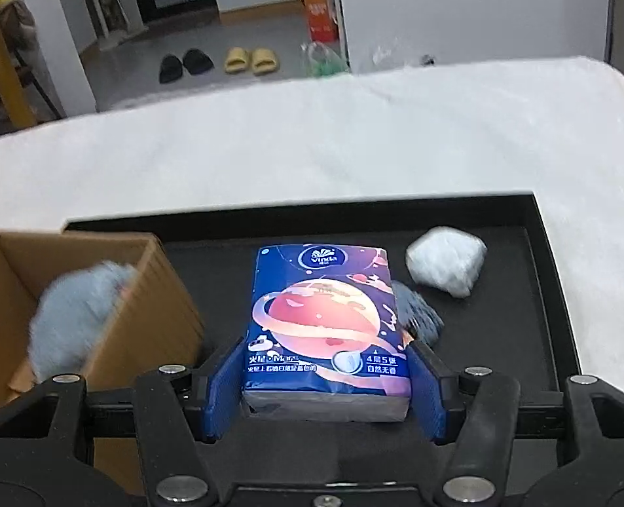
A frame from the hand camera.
### The tissue pack at pixel <326, 323> is how far from the tray at pixel <550, 323>? Use a full sentence.
The distance of the tray at pixel <550, 323> from the tissue pack at pixel <326, 323> is about 18.3 cm.

### Between the surface at <547, 95> and the surface at <71, 23>, what's the distance? Use a full sentence.
Taking depth into account, the surface at <547, 95> and the surface at <71, 23> are 270.6 cm apart.

### Nearer to camera: the tray at pixel <550, 323>, or the tissue pack at pixel <326, 323>? Use a full sentence.
Comparing how far the tray at pixel <550, 323> and the tissue pack at pixel <326, 323> are from the camera, the nearer is the tissue pack.

### delta depth the surface at <71, 23> vs the surface at <161, 344>? Use a full sentence.
Compared with the surface at <161, 344>, the surface at <71, 23> is farther from the lens by 207.7 cm.

